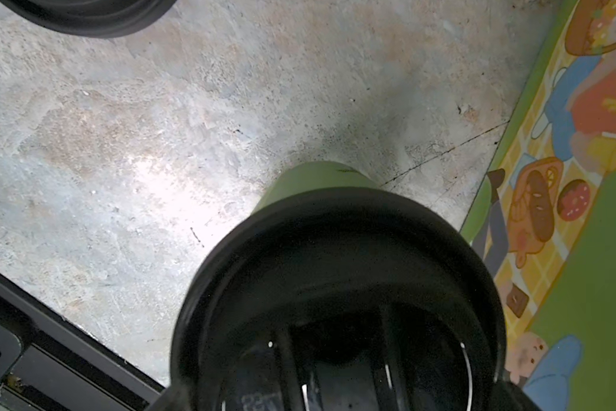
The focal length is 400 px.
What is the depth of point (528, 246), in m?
0.162
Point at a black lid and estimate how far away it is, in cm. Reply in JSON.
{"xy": [363, 338], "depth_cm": 8.7}
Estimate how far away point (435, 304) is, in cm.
8.3
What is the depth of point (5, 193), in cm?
19.0
